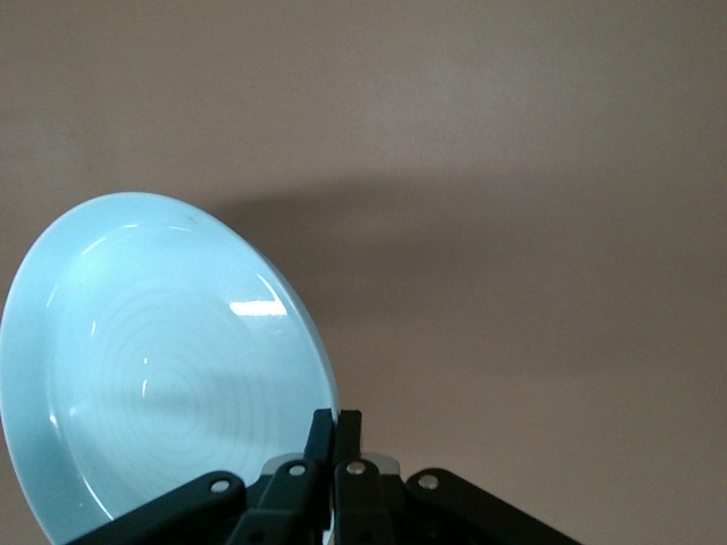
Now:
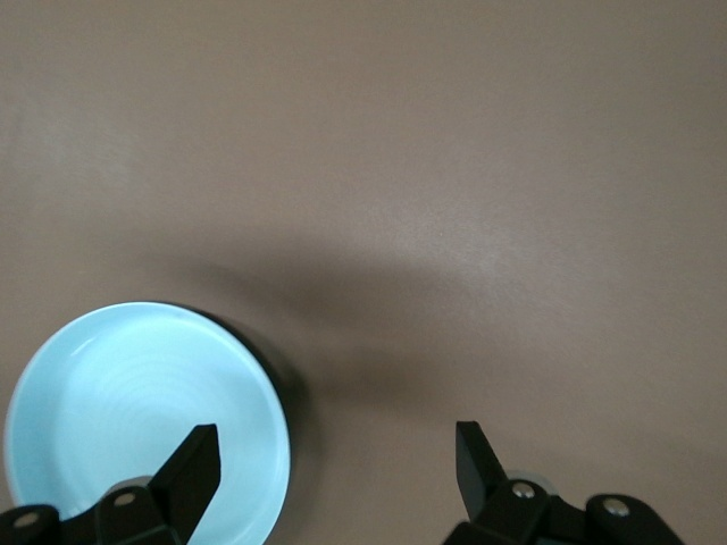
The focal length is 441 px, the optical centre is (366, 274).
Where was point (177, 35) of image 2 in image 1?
out of view
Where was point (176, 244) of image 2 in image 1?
[226, 137]
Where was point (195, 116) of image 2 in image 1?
[198, 35]
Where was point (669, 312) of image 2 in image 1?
[583, 44]
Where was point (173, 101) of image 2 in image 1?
[176, 31]
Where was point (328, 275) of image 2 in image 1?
[340, 115]
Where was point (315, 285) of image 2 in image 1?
[333, 126]
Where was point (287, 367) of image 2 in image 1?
[337, 191]
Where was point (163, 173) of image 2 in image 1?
[194, 89]
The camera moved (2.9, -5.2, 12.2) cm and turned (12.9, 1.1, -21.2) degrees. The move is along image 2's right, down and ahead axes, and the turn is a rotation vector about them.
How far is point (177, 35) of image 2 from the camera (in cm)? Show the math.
In image 1: out of view, so can't triangulate
Estimated depth ≈ 28.7 cm
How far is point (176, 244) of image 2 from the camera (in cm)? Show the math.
In image 1: (226, 137)
Lens distortion: small
Without the rotation = (226, 137) rotated by (-12.9, -1.1, 21.2) degrees = (263, 198)
Shift in x = 263 - 176 = 87 px
Pixels from centre = 263 - 366 = -103 px
Depth = (focal length · move right - pixels from centre · move ahead) / shift = (441 · 2.9 - (-103) · 12.2) / 87 = (1278.9 - (-1256.6)) / 87 = 2535.5 / 87 = 29.1 cm
